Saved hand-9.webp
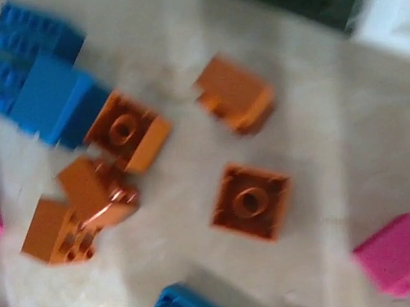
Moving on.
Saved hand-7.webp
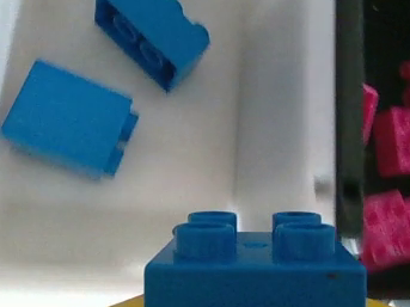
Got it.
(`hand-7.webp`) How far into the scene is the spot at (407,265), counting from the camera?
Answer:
8.9 inches
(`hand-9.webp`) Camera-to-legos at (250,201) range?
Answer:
7.0 inches
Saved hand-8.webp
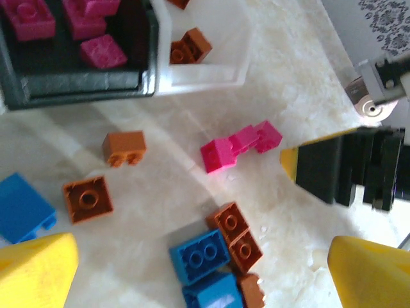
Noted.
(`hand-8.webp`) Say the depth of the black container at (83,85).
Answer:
8.1 inches
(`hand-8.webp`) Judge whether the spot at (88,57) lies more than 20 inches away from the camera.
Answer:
no
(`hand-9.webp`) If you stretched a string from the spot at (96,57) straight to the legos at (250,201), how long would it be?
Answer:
5.4 inches
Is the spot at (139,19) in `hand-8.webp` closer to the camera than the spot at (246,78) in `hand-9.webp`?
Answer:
no
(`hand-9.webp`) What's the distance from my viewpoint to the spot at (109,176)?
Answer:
7.8 inches
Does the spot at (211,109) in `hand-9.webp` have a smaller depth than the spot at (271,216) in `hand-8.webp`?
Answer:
yes
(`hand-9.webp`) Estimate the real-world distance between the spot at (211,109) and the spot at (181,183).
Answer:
1.9 inches
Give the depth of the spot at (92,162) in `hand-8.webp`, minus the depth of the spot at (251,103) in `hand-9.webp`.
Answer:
2.1 inches
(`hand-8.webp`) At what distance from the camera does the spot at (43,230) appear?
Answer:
7.7 inches
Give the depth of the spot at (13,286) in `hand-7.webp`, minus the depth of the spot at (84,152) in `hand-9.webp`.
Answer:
-3.1 inches
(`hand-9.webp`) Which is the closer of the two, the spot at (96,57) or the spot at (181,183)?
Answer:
the spot at (181,183)
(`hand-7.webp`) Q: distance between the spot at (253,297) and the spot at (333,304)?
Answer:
0.4 inches
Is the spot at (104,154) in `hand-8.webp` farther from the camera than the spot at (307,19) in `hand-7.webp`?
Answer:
yes
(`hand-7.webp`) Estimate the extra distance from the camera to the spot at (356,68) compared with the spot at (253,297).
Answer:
3.8 inches
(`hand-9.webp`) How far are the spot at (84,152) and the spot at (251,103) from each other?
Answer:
4.5 inches
